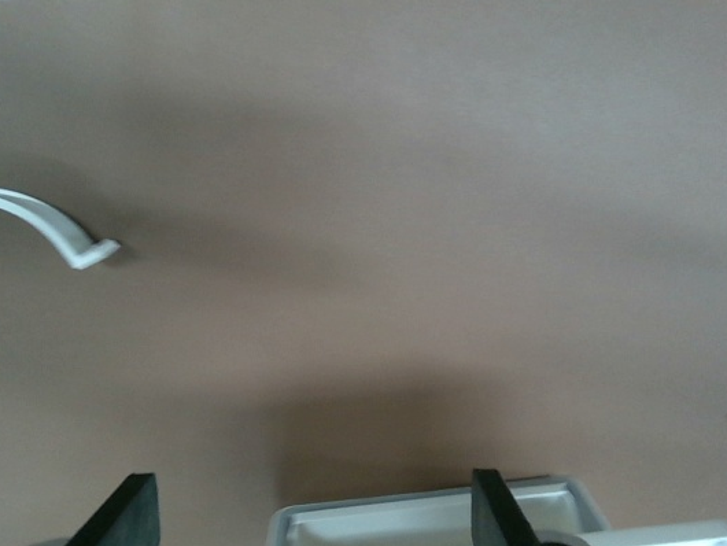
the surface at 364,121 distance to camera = 38.3 cm
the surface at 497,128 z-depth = 39.0 cm
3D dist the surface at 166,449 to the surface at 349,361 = 18.3 cm
